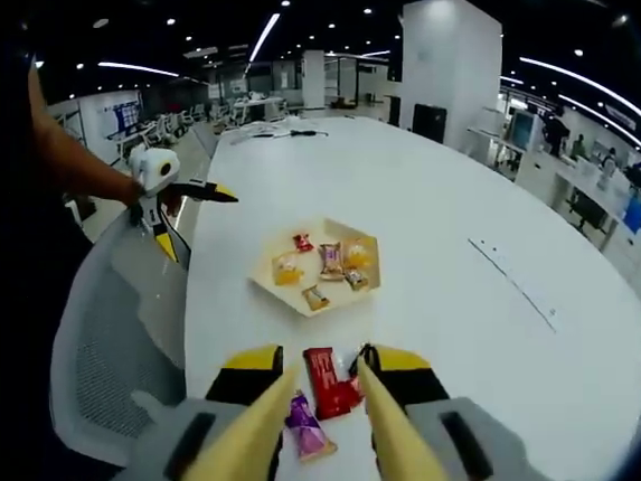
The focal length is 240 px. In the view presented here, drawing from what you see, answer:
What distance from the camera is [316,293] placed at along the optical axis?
1.110 feet

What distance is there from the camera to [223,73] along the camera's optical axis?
16.799 ft

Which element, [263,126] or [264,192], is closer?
[264,192]

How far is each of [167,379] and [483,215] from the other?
2.544 ft

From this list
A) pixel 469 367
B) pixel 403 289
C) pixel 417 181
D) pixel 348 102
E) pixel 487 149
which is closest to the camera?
pixel 469 367

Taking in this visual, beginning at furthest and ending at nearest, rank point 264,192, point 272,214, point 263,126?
point 263,126, point 264,192, point 272,214

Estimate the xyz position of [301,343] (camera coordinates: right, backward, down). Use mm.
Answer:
(-26, -289, 136)

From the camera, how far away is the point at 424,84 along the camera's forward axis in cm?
238.2

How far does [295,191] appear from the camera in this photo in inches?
25.05

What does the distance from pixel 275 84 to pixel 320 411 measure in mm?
7229

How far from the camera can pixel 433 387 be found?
66 millimetres

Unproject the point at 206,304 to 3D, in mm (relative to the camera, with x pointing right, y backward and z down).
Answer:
(-185, -339, 103)

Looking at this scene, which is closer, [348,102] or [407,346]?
[407,346]

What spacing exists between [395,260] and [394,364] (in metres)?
0.344

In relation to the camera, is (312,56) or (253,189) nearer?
(253,189)

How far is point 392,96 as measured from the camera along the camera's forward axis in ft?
10.413

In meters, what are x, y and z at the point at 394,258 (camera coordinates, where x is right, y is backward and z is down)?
(0.134, -0.414, 0.033)

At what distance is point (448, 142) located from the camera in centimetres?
243.3

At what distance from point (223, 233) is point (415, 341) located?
0.433m

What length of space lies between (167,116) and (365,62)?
5.749m

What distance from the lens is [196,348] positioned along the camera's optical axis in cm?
27.6

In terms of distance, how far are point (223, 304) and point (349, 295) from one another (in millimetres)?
198

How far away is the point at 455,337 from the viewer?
0.908 ft
